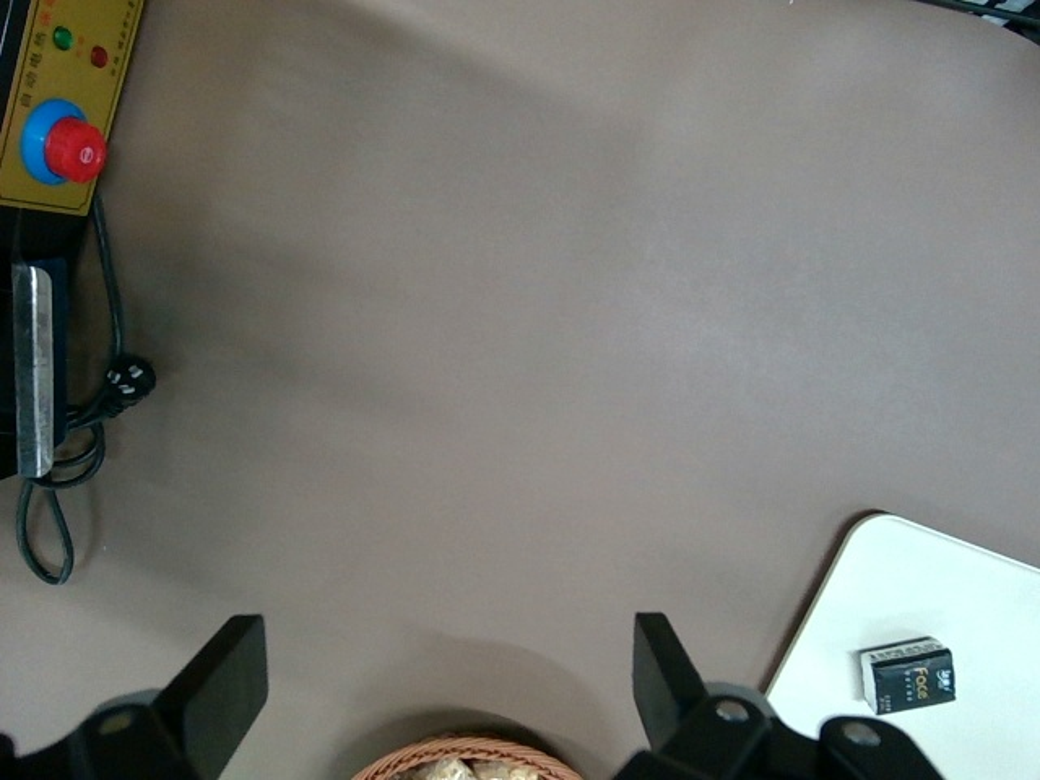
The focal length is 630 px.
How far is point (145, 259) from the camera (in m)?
0.51
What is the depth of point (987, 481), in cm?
52.2
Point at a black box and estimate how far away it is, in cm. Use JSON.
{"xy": [907, 675], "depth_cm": 52.0}
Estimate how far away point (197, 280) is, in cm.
51.3
